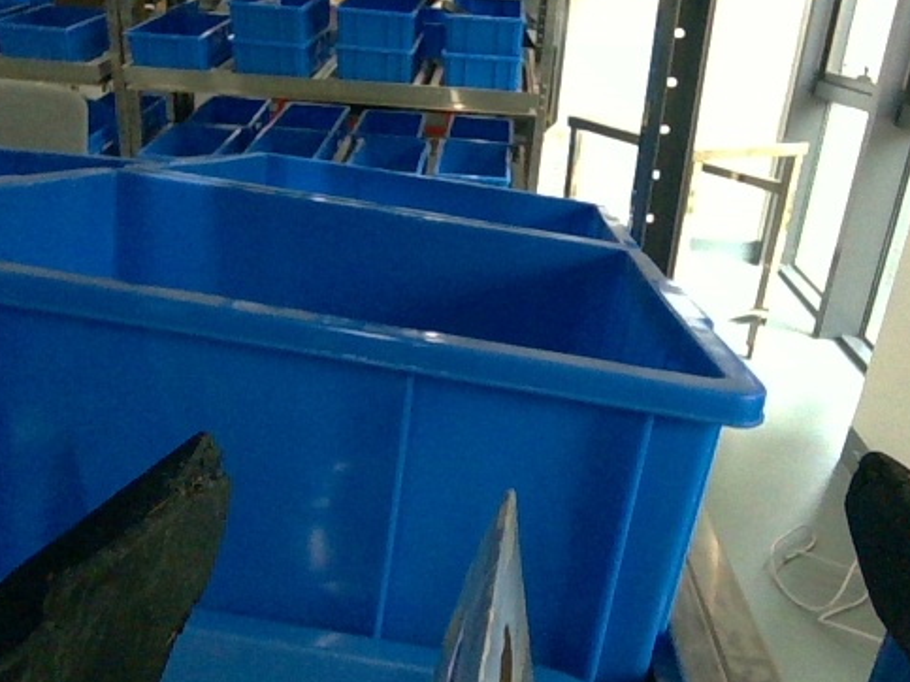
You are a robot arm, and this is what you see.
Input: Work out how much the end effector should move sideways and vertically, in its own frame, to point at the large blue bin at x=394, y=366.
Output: 42 mm left and 109 mm down
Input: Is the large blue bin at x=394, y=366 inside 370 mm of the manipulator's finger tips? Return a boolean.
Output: true
